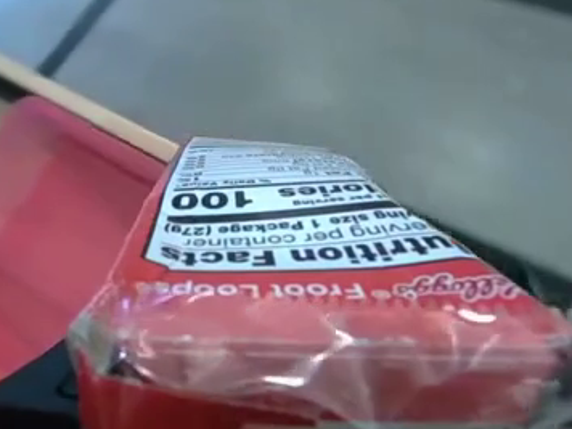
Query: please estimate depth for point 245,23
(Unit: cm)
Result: Maybe 151.5 centimetres.
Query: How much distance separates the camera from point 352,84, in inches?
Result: Close to 54.9 inches.
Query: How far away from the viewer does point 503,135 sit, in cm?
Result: About 129.3 centimetres.
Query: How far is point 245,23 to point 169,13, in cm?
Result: The distance is about 25.1 centimetres.
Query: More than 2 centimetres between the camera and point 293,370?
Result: yes
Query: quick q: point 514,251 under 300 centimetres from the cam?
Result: yes
